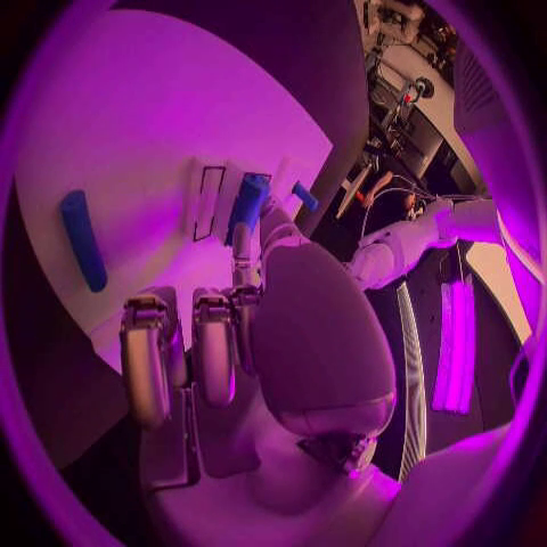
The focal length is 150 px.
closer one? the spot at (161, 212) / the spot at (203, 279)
The spot at (161, 212)
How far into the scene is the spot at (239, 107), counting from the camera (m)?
About 0.088 metres
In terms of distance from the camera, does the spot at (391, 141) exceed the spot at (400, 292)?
No
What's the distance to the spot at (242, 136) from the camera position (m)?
About 0.107 metres
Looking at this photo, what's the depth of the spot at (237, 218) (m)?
About 0.135 metres
